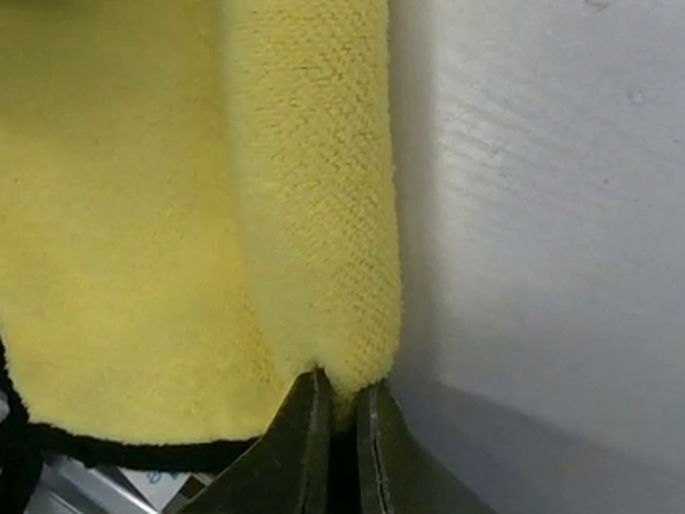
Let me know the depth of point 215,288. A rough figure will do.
Approx. 16 cm
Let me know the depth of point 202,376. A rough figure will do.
Approx. 16 cm
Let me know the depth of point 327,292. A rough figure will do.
Approx. 13 cm
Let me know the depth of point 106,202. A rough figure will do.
Approx. 17 cm
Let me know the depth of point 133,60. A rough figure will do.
Approx. 15 cm
